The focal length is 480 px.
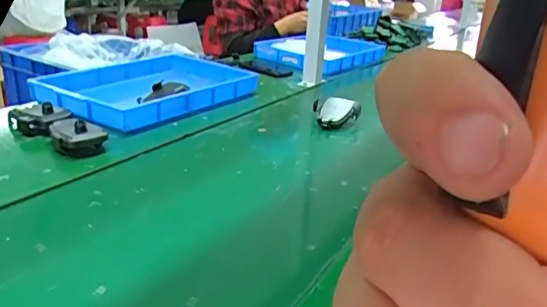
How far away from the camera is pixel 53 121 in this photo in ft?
2.538

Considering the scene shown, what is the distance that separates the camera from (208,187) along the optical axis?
0.680 metres

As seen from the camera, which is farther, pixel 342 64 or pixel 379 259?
pixel 342 64

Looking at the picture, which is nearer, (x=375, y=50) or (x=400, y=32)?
(x=375, y=50)

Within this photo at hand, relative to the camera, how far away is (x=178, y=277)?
47.4 centimetres

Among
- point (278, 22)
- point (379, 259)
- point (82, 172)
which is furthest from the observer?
point (278, 22)

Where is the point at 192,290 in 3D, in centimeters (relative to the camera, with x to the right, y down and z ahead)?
(-7.8, 13.3, 46.4)

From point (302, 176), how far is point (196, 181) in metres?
0.162

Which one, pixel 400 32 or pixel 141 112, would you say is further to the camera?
pixel 400 32

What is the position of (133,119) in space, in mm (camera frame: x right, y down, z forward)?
(-240, -59, 825)

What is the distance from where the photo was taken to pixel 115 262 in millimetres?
494

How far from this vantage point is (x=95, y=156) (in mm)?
737

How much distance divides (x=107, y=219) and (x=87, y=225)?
0.93 inches

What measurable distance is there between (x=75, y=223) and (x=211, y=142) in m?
0.312

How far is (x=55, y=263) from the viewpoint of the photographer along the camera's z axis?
49.7 centimetres

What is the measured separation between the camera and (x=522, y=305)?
3.21 inches

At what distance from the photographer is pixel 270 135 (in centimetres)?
87.4

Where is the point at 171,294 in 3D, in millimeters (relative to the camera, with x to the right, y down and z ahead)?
(-97, 134, 451)

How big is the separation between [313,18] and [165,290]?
0.783 metres

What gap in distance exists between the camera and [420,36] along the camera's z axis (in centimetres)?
175.7

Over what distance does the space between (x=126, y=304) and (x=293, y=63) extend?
933mm

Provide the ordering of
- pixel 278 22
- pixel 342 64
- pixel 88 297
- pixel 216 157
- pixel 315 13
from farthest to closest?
pixel 278 22, pixel 342 64, pixel 315 13, pixel 216 157, pixel 88 297

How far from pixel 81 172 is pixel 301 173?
12.76 inches
